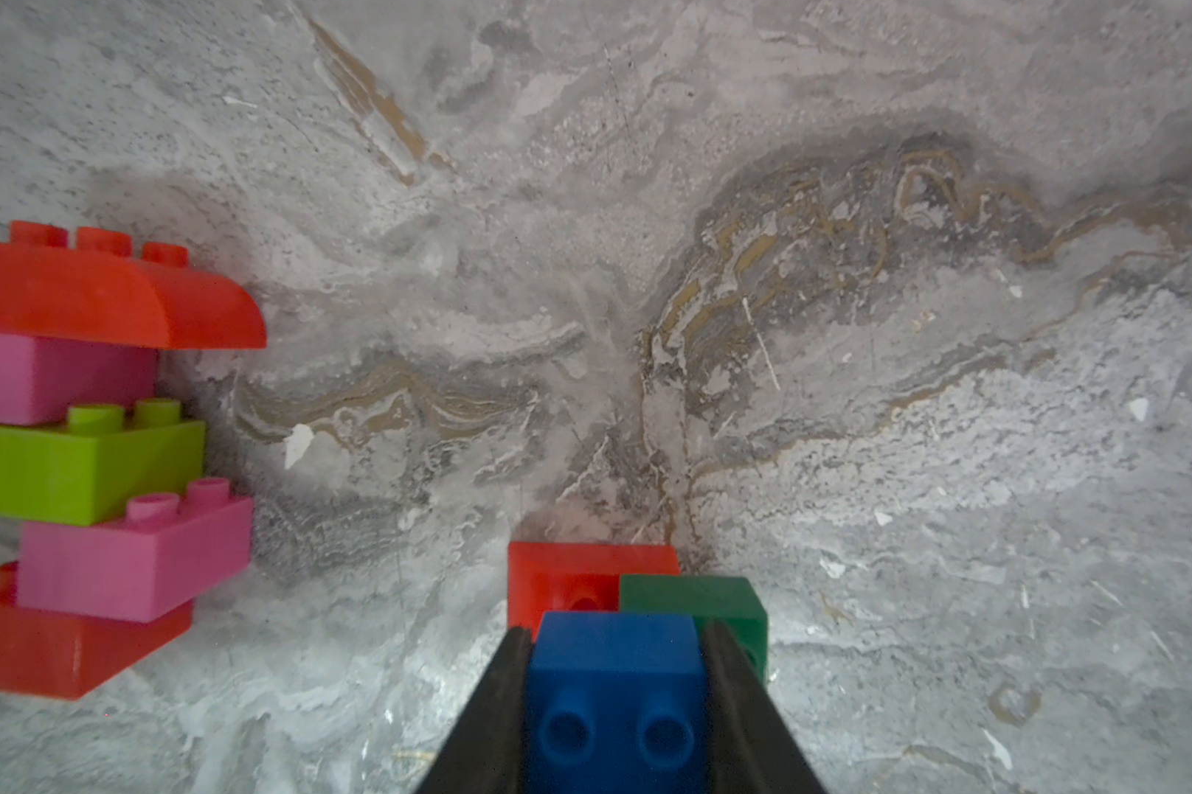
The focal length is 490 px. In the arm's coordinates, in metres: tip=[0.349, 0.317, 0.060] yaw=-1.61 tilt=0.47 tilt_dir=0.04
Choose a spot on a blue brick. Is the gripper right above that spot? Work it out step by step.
Blue brick: pixel (614, 678)
Spot straight below the gripper: (624, 653)
Gap right in the image: about -0.001 m
Gap up in the image: about 0.007 m, ignoring height (the point only appears below the landing spot because of the viewpoint)
Image right, in the arm's axes = (cos(yaw), sin(yaw)) = (cos(-1.61), sin(-1.61)) = (-0.039, -0.999)
Image up, in the arm's axes = (-sin(yaw), cos(yaw)) = (0.999, -0.039)
Move = gap right * image right + gap up * image up = -0.001 * (-0.039, -0.999) + 0.007 * (0.999, -0.039) = (0.007, 0.001) m
Goal = tip + move = (0.349, 0.317) + (0.007, 0.001) = (0.356, 0.318) m
Length of the move = sqrt(0.007^2 + 0.001^2) = 0.007 m
Lined up (within 0.02 m)? 0.007 < 0.02, so yes
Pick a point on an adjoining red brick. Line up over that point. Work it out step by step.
Adjoining red brick: pixel (574, 572)
Spot straight below the gripper: (624, 653)
Gap right in the image: about -0.014 m
Gap up in the image: about 0.002 m
Image right, in the arm's axes = (cos(yaw), sin(yaw)) = (cos(-1.61), sin(-1.61)) = (-0.039, -0.999)
Image up, in the arm's axes = (-sin(yaw), cos(yaw)) = (0.999, -0.039)
Move = gap right * image right + gap up * image up = -0.014 * (-0.039, -0.999) + 0.002 * (0.999, -0.039) = (0.003, 0.014) m
Goal = tip + move = (0.349, 0.317) + (0.003, 0.014) = (0.352, 0.331) m
Length of the move = sqrt(0.003^2 + 0.014^2) = 0.014 m
Lined up to begin with (within 0.02 m)? 0.014 < 0.02, so yes
